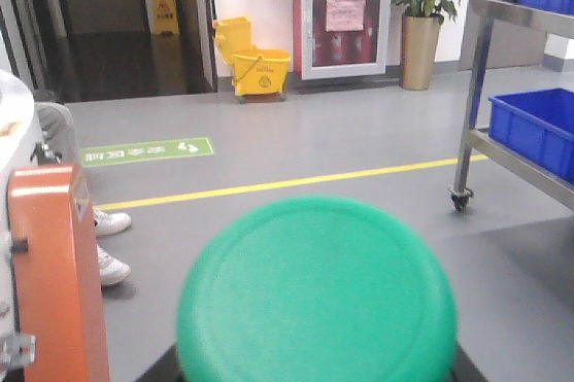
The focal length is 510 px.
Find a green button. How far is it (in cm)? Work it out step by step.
Position in the image: (314, 324)
Opposite edges: (186, 283), (450, 371)
Size in the image = sqrt((450 - 186)^2 + (371 - 283)^2) = 278 px
Real size ≈ 4.3 cm
Depth = focal length * real size / size in the image = 510 * 4.3 / 278 = 7.9 cm
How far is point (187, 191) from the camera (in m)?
2.499
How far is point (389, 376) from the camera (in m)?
0.070
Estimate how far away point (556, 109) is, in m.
2.123
